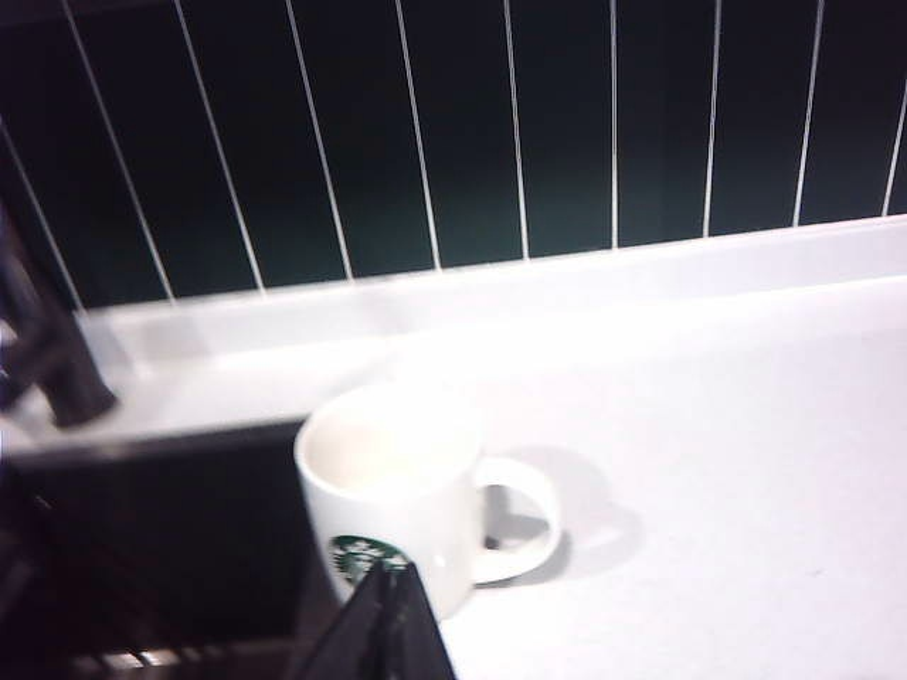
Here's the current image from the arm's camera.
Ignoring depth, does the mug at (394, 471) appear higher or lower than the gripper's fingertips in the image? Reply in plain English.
The mug at (394, 471) is higher in the image.
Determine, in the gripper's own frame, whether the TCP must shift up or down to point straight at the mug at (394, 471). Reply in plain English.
In the gripper's frame, the vertical direction toward the mug at (394, 471) is down.
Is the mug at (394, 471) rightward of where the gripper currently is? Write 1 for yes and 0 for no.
0
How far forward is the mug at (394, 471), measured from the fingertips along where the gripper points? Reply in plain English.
Only counting the approach direction, the mug at (394, 471) is forward of the fingertip plane by 7.8 inches.
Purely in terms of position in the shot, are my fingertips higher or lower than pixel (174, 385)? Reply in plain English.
In the shot, the fingertips appear lower than pixel (174, 385).
